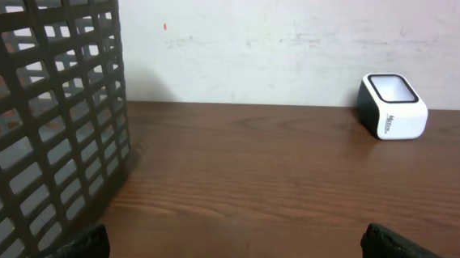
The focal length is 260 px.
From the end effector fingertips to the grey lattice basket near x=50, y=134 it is 20.2 cm.
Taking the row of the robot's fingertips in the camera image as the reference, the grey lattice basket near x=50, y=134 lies above it.
